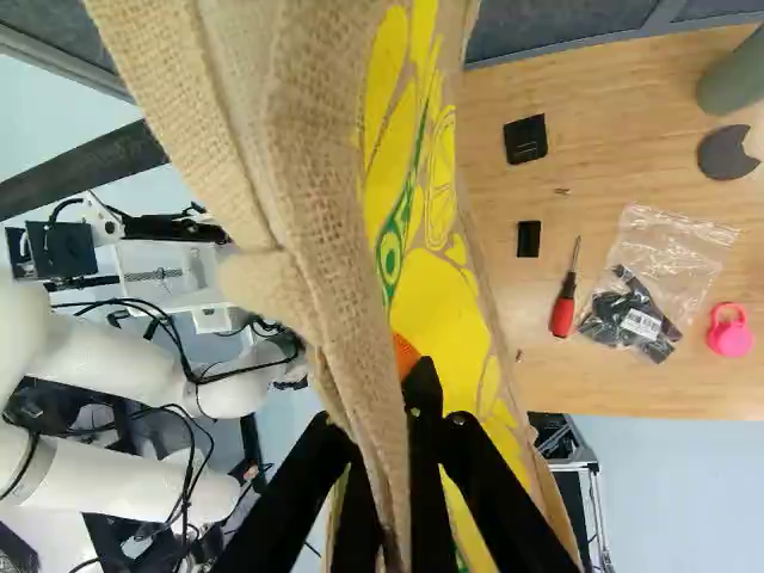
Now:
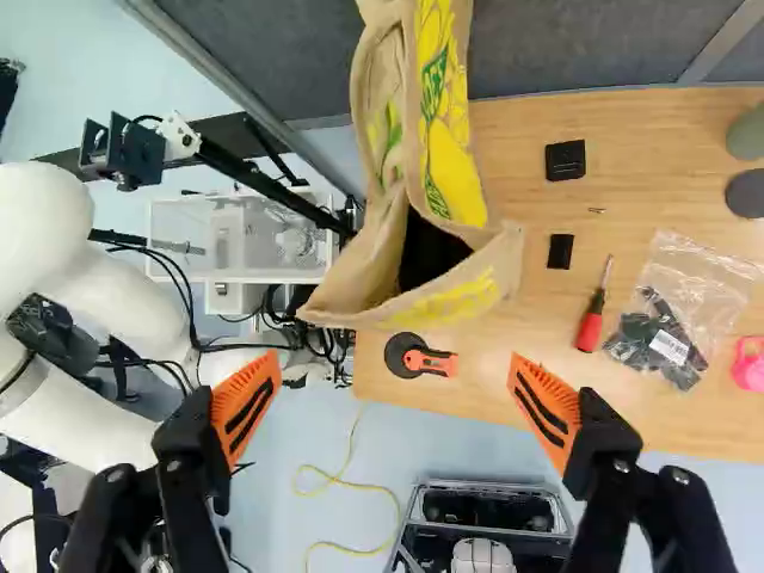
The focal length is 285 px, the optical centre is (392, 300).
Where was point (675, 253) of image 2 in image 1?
[644, 227]
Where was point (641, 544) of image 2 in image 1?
[640, 473]
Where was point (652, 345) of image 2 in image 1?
[623, 324]
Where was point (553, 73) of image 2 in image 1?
[503, 37]
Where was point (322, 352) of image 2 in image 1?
hidden
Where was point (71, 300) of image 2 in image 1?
[57, 374]
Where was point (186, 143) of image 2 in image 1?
[110, 230]
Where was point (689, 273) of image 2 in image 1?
[660, 247]
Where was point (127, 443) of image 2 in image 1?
[148, 484]
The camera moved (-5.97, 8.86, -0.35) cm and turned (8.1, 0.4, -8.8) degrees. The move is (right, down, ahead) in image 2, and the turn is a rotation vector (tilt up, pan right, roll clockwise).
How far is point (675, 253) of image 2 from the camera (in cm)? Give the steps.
Match in image 1: (644, 227)
Lens distortion: small
With the camera's turn undone = (644, 227) rotated by (-8.1, -0.4, 8.8) degrees = (641, 307)
Shift in y = 307 − 253 = 54 px
Pixels from centre = 307 − 300 = 7 px
Depth = (focal length × move down − pixels from centre × move ahead) / shift = (285 × 8.86 − 7 × (-0.35)) / 54 = (2525.1 − (-2.45)) / 54 = 2527.55 / 54 = 46.8 cm
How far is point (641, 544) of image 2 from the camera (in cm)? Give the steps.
Match in image 1: (640, 473)
Lens distortion: too large to triangulate
Depth ≈ 101.0 cm
